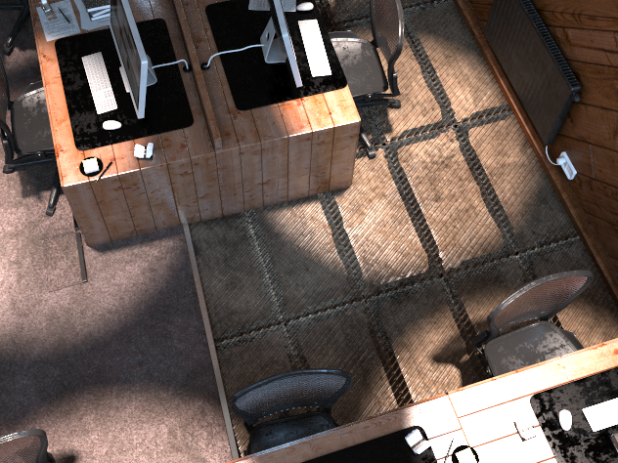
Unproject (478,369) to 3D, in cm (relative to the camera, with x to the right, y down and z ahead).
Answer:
(100, 82, 513)

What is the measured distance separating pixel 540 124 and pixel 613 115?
2.41 ft

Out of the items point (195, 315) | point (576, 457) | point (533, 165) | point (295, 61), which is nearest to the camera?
point (576, 457)

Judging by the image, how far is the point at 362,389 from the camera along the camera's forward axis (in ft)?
16.6

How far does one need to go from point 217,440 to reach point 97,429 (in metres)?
0.68

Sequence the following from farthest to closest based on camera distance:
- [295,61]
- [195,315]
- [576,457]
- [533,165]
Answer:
[533,165], [195,315], [295,61], [576,457]

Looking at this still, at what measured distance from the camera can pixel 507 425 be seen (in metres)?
4.22

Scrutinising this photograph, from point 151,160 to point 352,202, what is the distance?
4.65 ft

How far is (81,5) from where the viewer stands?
5.40 meters

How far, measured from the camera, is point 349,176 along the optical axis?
18.3 feet

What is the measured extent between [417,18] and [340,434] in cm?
345

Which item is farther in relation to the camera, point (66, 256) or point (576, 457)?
point (66, 256)

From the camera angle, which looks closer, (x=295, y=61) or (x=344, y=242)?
(x=295, y=61)

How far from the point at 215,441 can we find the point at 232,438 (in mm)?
95

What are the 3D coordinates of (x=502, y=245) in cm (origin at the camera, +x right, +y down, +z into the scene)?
(123, 9, 552)

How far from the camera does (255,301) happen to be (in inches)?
209

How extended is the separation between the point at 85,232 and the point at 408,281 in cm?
200

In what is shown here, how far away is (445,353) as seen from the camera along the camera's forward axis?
5.17 meters

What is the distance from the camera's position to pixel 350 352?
16.9 ft

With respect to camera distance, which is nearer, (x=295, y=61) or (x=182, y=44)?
(x=295, y=61)

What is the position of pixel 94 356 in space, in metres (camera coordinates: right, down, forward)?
(-1.26, 0.73, 5.09)

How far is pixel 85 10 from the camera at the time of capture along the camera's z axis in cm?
538

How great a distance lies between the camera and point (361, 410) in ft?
16.4
